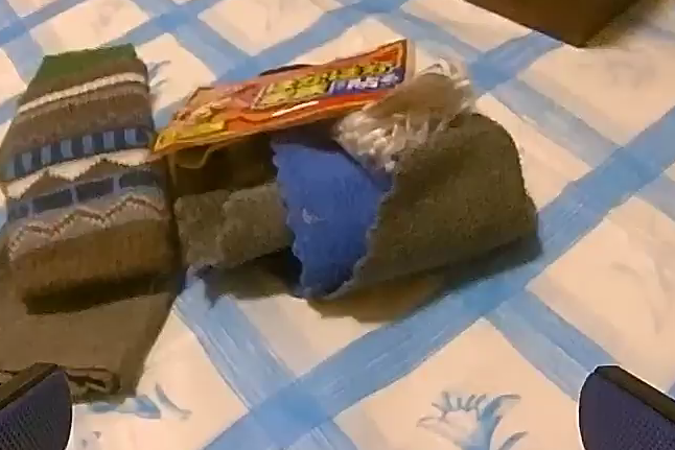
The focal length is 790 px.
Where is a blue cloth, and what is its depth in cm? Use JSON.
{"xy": [328, 215], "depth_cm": 36.1}
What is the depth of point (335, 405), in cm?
33.8
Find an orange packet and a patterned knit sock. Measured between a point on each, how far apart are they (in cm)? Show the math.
Orange packet: pixel (292, 100), depth ≈ 41.5 cm
Patterned knit sock: pixel (88, 184), depth ≈ 41.2 cm
Gap across the image ≈ 11.9 cm
Depth gap = 41.5 - 41.2 = 0.3 cm
Distance = sqrt(gap across the image^2 + depth gap^2) = sqrt(11.9^2 + 0.3^2) = 11.9 cm
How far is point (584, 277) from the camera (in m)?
0.360
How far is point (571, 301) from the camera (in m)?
0.353
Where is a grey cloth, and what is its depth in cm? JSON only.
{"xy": [15, 330], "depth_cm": 39.1}
